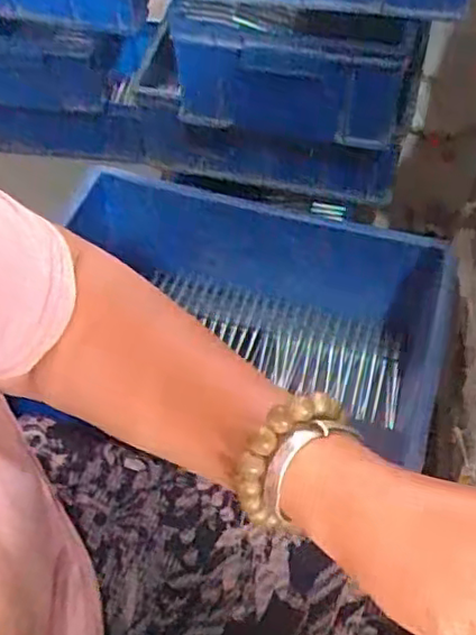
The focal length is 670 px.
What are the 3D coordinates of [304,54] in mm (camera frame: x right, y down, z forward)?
(81, -302, 834)

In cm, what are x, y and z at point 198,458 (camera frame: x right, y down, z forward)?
(-2.0, 7.1, 32.9)

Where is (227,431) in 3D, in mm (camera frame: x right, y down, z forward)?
(-4, 52, 294)

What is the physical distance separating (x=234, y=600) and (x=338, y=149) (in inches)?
27.10

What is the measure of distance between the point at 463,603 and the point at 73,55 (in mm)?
1103

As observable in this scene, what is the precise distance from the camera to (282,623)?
16.06 inches

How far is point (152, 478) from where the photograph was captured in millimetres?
492

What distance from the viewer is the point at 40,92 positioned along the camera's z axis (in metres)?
1.213

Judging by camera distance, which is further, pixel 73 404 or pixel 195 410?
pixel 73 404

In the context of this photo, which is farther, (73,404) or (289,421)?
(73,404)

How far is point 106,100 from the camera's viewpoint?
1.194 metres

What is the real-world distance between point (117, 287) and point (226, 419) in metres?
0.109

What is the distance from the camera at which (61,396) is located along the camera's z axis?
15.28 inches

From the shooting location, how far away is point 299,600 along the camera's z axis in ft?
1.326

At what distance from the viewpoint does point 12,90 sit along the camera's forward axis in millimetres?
1209

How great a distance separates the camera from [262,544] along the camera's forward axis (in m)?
0.428

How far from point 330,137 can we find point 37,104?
1.853 feet

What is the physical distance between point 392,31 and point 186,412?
2.215ft

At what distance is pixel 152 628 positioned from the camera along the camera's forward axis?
17.23 inches

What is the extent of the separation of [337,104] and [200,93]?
182 millimetres
